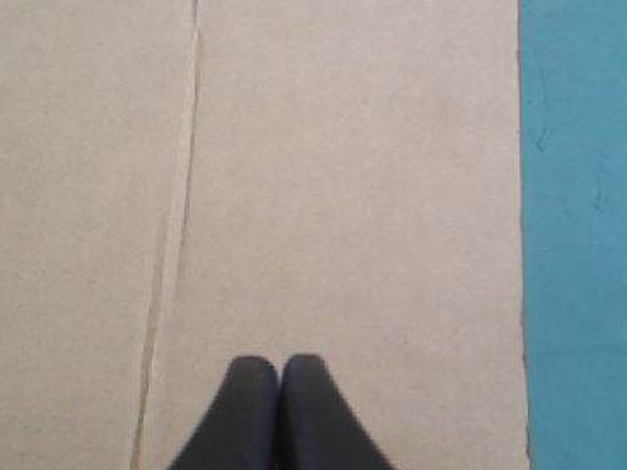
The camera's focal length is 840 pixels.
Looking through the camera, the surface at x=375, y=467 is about 9 centimetres away.
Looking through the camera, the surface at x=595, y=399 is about 23 centimetres away.
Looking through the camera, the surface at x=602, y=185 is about 25 centimetres away.
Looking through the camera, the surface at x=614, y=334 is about 24 centimetres away.
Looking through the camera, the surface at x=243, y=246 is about 25 centimetres away.
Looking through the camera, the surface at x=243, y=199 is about 25 centimetres away.
